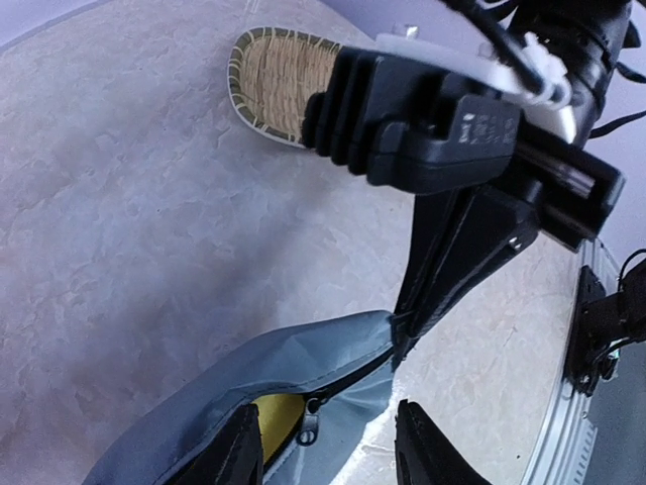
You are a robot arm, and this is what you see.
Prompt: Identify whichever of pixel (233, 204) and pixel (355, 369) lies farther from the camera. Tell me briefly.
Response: It would be pixel (233, 204).

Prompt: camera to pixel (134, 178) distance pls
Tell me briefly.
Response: Looks like 0.246 metres.

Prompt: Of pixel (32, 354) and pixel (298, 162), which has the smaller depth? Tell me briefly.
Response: pixel (32, 354)

